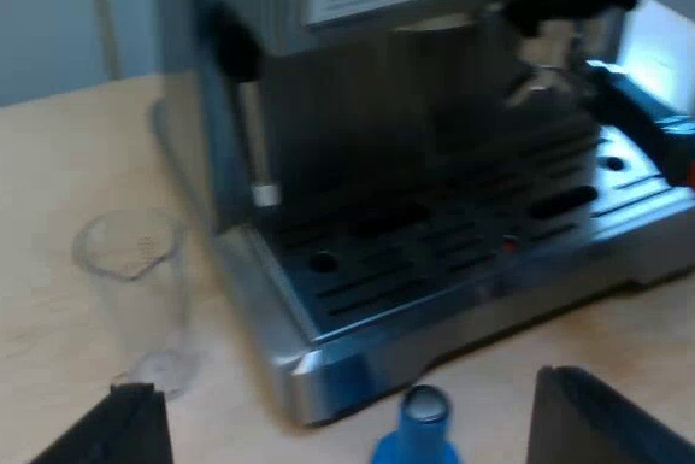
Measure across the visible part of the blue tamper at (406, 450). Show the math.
Actual size: about 4.5 cm
Edge pixels: (373, 450), (457, 450)
Apparent size = 457 - 373 = 84 px
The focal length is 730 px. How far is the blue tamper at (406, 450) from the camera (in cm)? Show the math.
Distance from the camera = focal length * actual size / apparent size = 730 * 4.5 / 84 = 39.1 cm
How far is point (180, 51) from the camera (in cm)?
42.5
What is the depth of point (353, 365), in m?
0.402
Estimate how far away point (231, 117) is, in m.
0.424
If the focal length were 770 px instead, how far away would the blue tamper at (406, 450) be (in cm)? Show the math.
Distance from the camera = focal length * actual size / apparent size = 770 * 4.5 / 84 = 41.2 cm
